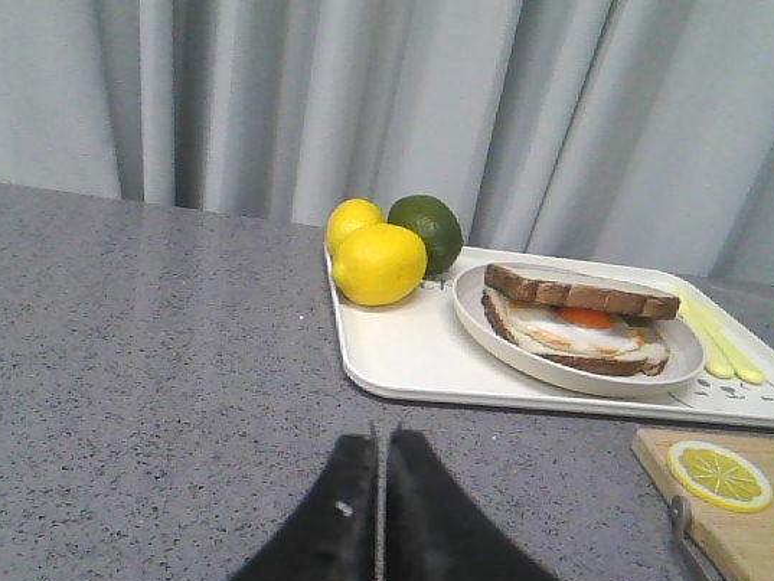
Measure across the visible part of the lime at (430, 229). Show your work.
Real span ≈ 7.1 cm
Edge pixels: (406, 197), (453, 261)
Apparent span = √((453 − 406)² + (261 − 197)²) = 79 px
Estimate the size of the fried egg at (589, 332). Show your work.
Real span ≈ 10.6 cm
Edge pixels: (511, 323), (644, 340)
Apparent span = √((644 − 511)² + (340 − 323)²) = 134 px
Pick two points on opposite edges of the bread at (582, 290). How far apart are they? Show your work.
Real span ≈ 14.6 cm
Edge pixels: (484, 278), (677, 302)
Apparent span = √((677 − 484)² + (302 − 278)²) = 194 px
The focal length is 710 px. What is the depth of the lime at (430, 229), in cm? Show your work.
Depth = focal length × real span ÷ apparent span = 710 × 7.1 ÷ 79 = 63.8 cm
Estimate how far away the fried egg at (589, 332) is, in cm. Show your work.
Depth = focal length × real span ÷ apparent span = 710 × 10.6 ÷ 134 = 56.2 cm
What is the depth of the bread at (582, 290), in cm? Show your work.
Depth = focal length × real span ÷ apparent span = 710 × 14.6 ÷ 194 = 53.4 cm
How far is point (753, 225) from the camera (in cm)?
80.2
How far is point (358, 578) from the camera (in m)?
0.08
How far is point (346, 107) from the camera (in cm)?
67.3
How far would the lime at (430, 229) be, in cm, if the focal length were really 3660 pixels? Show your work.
Depth = focal length × real span ÷ apparent span = 3660 × 7.1 ÷ 79 = 328.9 cm
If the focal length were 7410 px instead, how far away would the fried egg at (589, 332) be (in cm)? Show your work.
Depth = focal length × real span ÷ apparent span = 7410 × 10.6 ÷ 134 = 586.2 cm
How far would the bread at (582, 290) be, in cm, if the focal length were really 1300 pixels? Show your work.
Depth = focal length × real span ÷ apparent span = 1300 × 14.6 ÷ 194 = 97.8 cm
